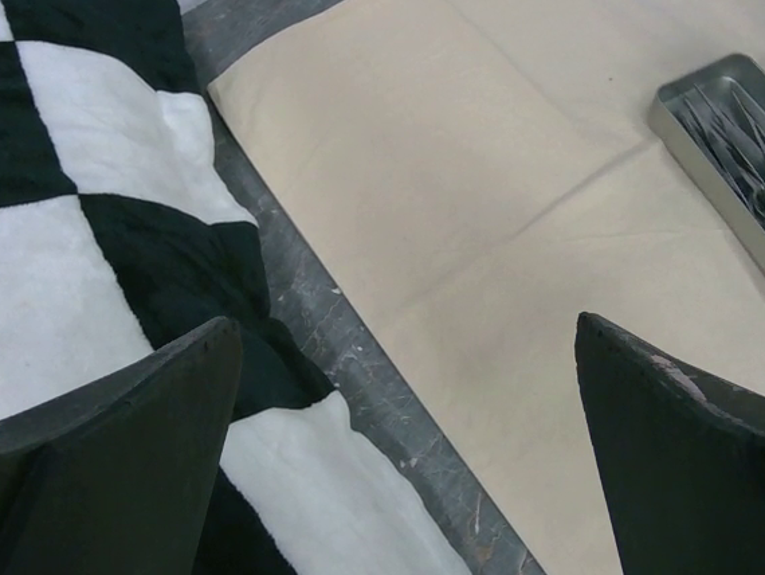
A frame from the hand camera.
**side-to-side offset of the beige cloth at (497, 207) from fingertips
Options: left: 0.072 meters | right: 0.072 meters**
right: 0.072 meters

**Robot self-check: advance 0.15 meters in gripper direction; still short of the beige cloth at (497, 207)?
Options: No | Yes**
Yes

